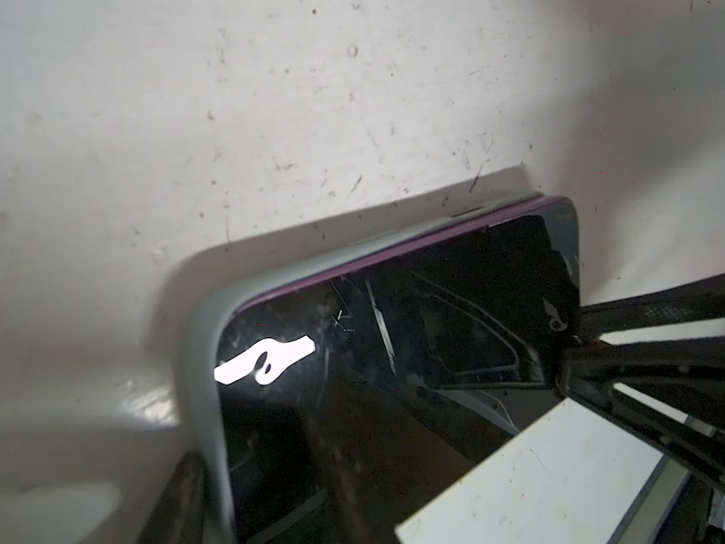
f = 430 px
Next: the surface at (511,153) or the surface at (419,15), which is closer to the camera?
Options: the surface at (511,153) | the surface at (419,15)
the surface at (419,15)
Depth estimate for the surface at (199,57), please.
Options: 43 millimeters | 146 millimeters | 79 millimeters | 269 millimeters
79 millimeters
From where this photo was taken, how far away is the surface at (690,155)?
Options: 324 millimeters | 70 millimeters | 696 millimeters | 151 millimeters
324 millimeters
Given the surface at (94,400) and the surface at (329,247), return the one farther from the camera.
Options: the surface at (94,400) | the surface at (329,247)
the surface at (329,247)
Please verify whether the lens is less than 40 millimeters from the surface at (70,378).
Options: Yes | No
No
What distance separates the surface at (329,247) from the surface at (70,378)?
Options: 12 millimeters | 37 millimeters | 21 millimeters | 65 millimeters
65 millimeters
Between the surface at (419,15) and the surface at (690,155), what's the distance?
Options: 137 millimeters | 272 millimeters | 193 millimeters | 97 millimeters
272 millimeters
